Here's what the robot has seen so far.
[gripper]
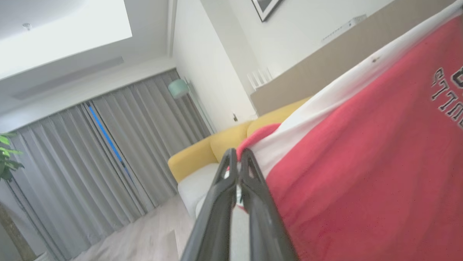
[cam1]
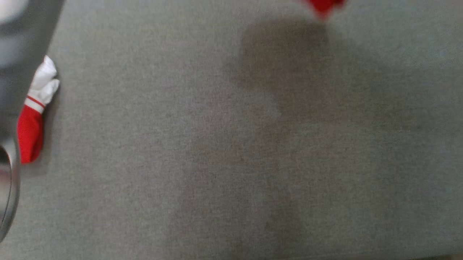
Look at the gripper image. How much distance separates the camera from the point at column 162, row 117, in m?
3.36
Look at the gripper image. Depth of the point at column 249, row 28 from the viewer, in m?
1.74
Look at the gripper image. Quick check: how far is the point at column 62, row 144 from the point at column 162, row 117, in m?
1.51
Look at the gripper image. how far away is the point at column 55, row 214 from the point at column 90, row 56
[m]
2.32
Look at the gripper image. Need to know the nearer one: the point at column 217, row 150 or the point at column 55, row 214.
point at column 217, row 150
